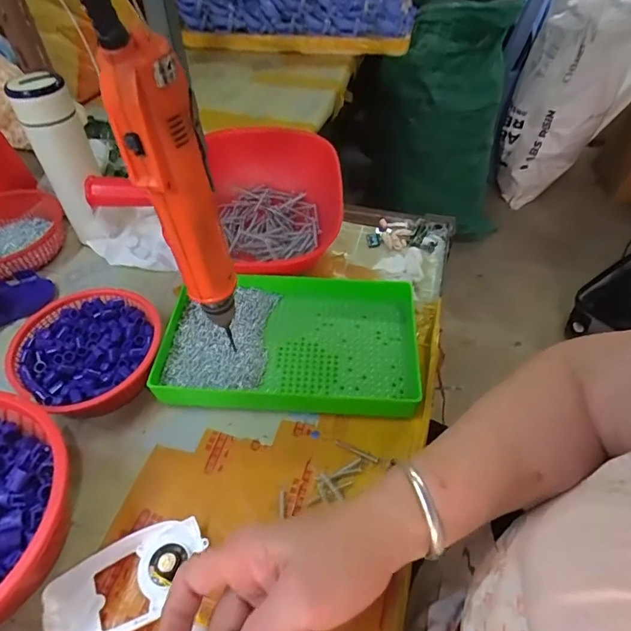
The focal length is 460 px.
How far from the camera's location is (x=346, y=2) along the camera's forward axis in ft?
3.282

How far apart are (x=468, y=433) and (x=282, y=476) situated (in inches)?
6.36

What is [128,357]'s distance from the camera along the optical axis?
1.410 feet

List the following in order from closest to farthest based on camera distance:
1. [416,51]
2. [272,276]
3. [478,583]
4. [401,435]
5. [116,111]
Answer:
[116,111] < [478,583] < [401,435] < [272,276] < [416,51]

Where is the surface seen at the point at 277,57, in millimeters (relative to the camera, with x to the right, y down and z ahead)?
(-88, -598, 1063)

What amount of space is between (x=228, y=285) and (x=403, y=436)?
21.1cm

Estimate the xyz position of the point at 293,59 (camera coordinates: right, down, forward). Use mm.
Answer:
(-53, -598, 1071)

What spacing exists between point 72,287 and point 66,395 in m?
0.191

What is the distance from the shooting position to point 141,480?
387 mm

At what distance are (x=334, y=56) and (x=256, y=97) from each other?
0.697 ft

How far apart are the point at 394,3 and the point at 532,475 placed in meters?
1.057

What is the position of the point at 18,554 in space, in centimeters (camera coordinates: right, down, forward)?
(-19.4, 15.7, 30.0)

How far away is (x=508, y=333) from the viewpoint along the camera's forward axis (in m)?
1.426

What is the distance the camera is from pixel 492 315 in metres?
1.440

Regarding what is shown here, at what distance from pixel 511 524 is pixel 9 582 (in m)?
0.336

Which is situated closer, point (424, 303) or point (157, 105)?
point (157, 105)

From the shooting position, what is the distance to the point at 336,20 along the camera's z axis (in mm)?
1040

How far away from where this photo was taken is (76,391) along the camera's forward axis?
40.1cm

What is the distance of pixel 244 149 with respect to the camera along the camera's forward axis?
592mm

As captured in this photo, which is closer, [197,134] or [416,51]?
[197,134]

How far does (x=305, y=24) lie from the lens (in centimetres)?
106.8

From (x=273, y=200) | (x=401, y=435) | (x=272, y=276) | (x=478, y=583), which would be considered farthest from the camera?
(x=273, y=200)

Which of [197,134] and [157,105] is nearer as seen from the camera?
[157,105]
